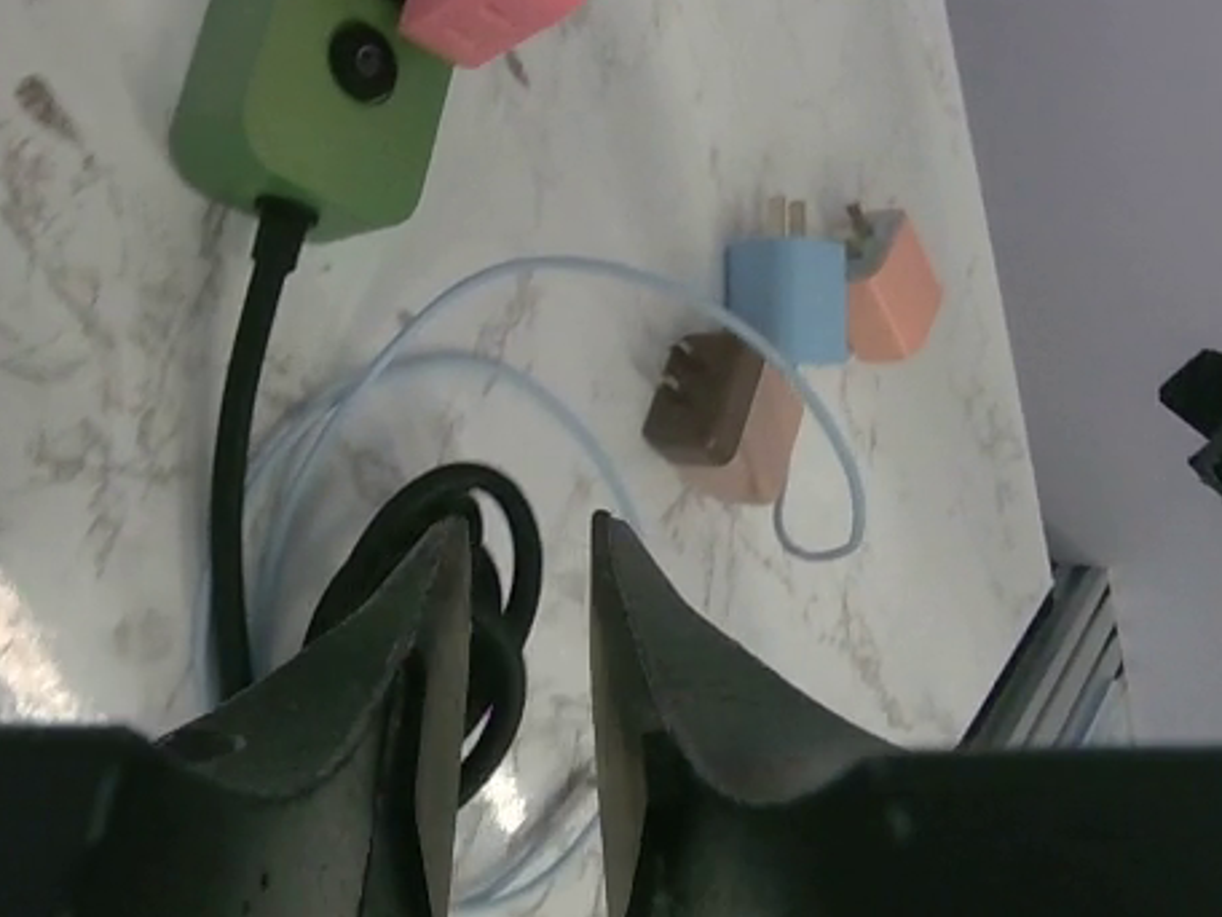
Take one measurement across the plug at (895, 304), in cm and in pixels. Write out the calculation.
Real span ≈ 5.6 cm
Edge pixels: (895, 210), (895, 360)
Span in the image = 360 - 210 = 150 px
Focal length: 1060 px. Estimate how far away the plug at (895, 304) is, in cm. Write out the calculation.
Distance = focal length · real span / span in the image = 1060 · 5.6 / 150 = 39.6 cm
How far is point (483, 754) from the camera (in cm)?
22.1
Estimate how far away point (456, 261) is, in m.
0.273
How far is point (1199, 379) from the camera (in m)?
0.238
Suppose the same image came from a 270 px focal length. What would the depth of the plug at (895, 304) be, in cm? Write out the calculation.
Distance = focal length · real span / span in the image = 270 · 5.6 / 150 = 10.1 cm
